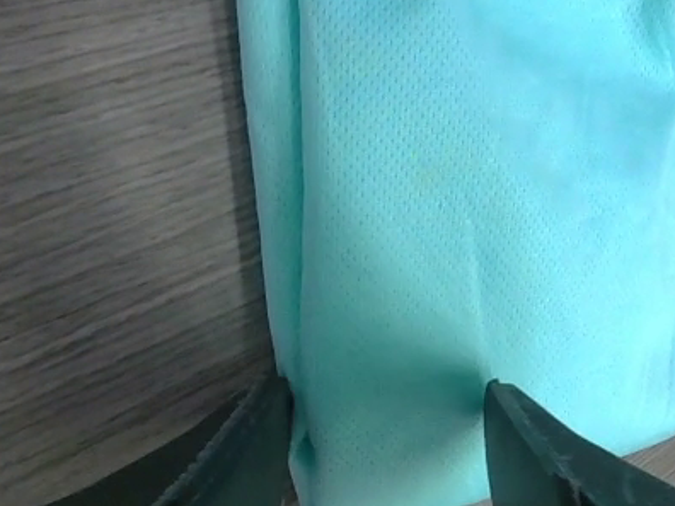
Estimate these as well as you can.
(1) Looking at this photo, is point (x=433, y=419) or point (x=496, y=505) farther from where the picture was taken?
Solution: It would be point (x=433, y=419).
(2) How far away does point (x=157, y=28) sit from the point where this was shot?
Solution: 0.136 metres.
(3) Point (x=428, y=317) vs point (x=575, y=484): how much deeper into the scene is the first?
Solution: by 0.066 metres
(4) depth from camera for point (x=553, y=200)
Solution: It's roughly 0.158 metres from the lens.
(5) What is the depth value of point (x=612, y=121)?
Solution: 0.166 metres or so.
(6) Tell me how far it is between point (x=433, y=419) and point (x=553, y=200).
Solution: Straight line: 0.059 metres.
